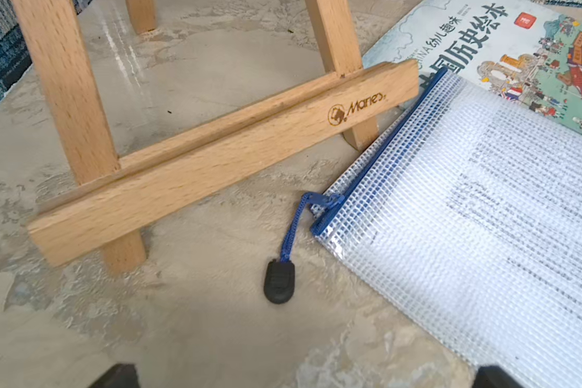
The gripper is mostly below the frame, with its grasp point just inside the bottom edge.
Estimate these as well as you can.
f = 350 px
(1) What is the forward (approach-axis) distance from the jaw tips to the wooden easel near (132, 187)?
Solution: 5.7 centimetres
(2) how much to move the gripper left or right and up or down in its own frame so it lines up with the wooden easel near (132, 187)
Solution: 6.8 centimetres to the left; 2.6 centimetres up
